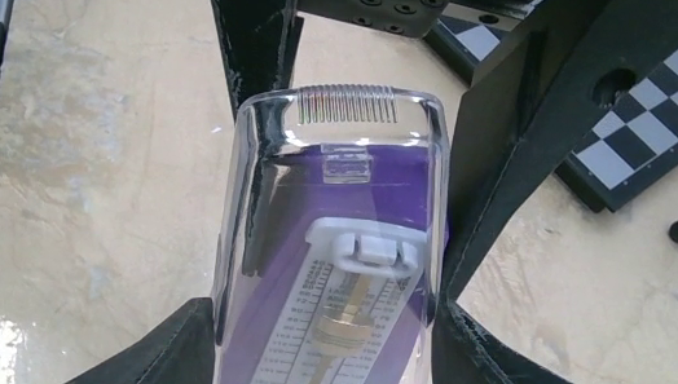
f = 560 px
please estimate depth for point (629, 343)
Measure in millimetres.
372 mm
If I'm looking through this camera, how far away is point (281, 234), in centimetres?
12 cm
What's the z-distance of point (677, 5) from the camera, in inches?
4 in
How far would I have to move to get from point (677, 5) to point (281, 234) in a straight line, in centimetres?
8 cm
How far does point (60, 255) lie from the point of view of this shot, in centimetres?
32 cm
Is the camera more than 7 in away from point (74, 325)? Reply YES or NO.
YES
